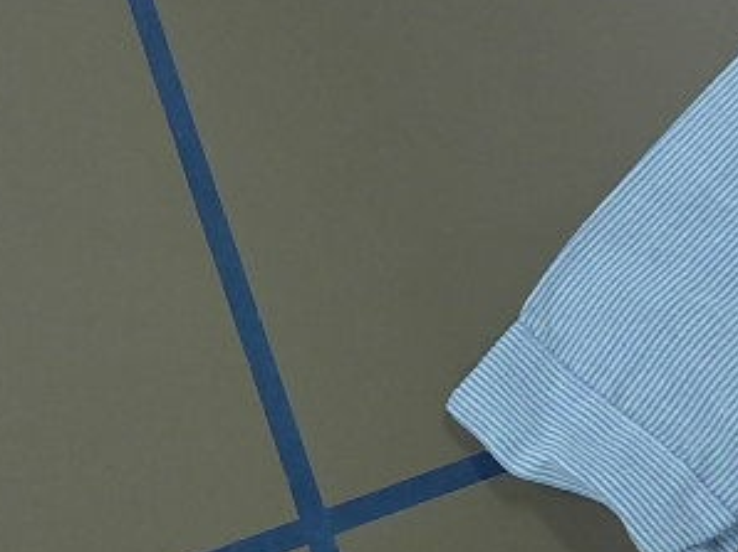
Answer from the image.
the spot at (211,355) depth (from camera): 44.7 cm
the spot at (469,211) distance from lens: 45.0 cm
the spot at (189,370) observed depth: 44.6 cm
